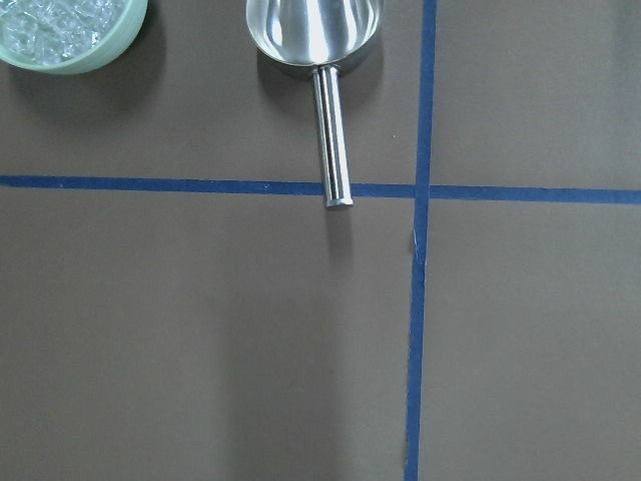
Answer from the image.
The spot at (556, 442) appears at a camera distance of 33 centimeters.
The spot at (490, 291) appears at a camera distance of 34 centimeters.
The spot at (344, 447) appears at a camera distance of 35 centimeters.
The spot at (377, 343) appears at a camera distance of 35 centimeters.
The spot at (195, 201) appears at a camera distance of 36 centimeters.
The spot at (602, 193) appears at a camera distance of 33 centimeters.
